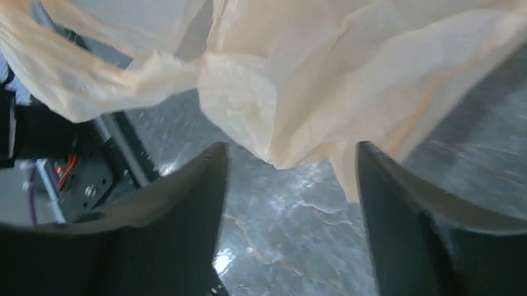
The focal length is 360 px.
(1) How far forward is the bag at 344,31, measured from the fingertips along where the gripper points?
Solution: 7 cm in the pointing direction.
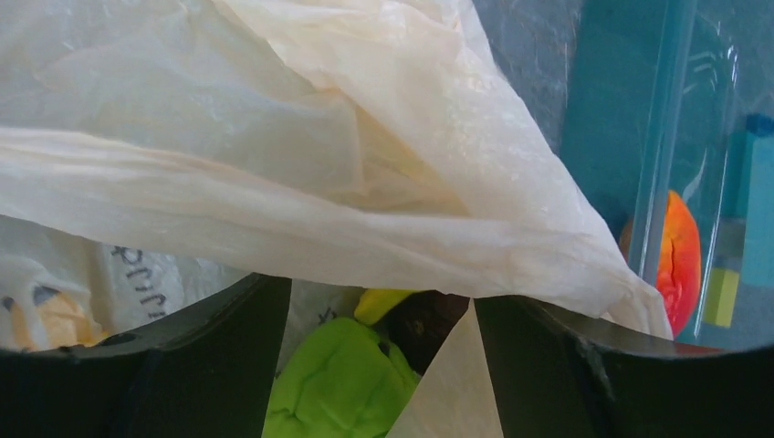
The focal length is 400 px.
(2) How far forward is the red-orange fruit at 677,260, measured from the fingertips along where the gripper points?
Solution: 6 cm in the pointing direction.
